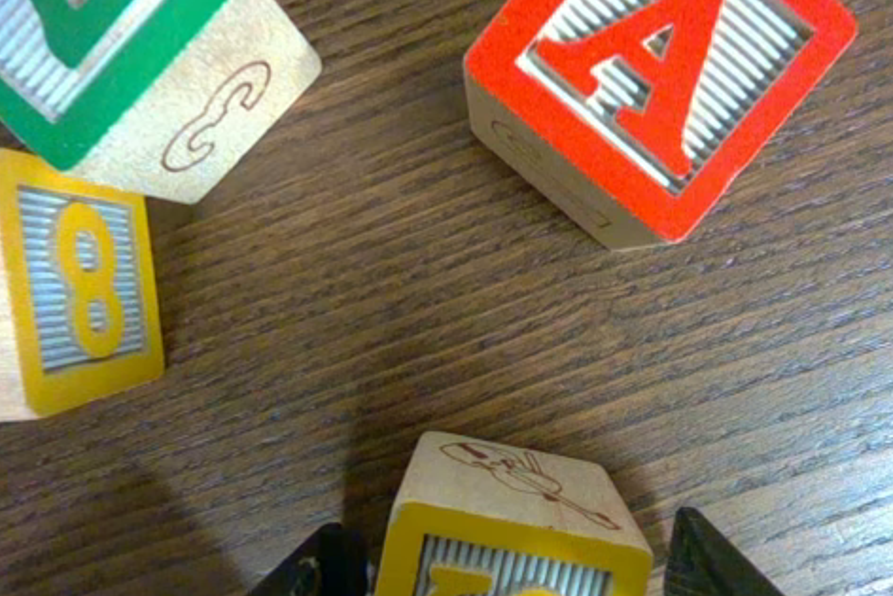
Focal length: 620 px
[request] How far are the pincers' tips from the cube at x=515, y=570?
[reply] 27 mm, roughly.
